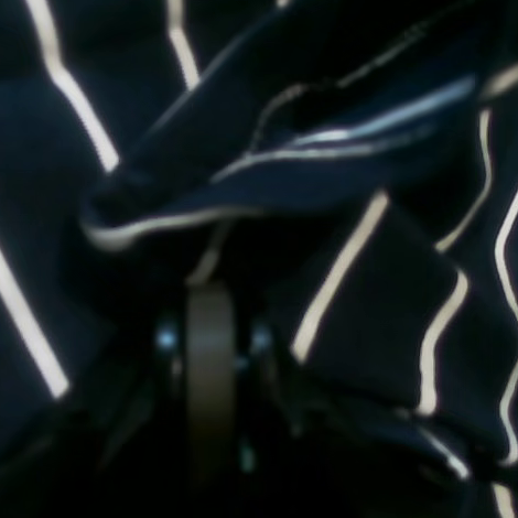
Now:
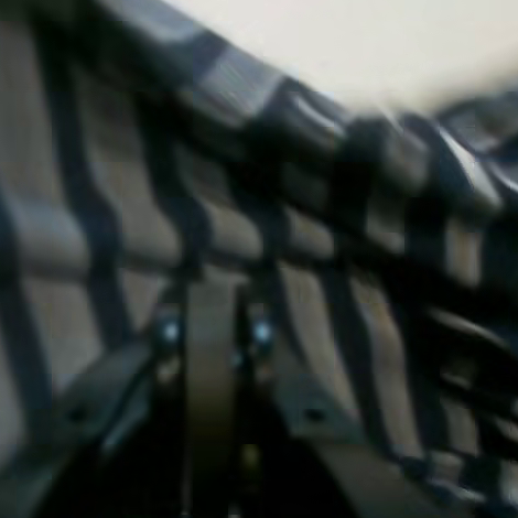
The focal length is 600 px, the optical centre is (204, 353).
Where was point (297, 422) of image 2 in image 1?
on the gripper
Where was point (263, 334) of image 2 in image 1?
on the gripper
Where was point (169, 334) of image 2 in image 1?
on the gripper
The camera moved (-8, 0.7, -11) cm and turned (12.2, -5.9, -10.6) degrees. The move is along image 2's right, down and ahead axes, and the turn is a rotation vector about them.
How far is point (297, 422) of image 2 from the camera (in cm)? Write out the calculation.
In image 1: it moves with the camera, so can't triangulate
Estimated depth ≈ 8.2 cm
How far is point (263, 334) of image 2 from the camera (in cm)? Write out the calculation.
In image 1: it moves with the camera, so can't triangulate
Estimated depth ≈ 10.1 cm
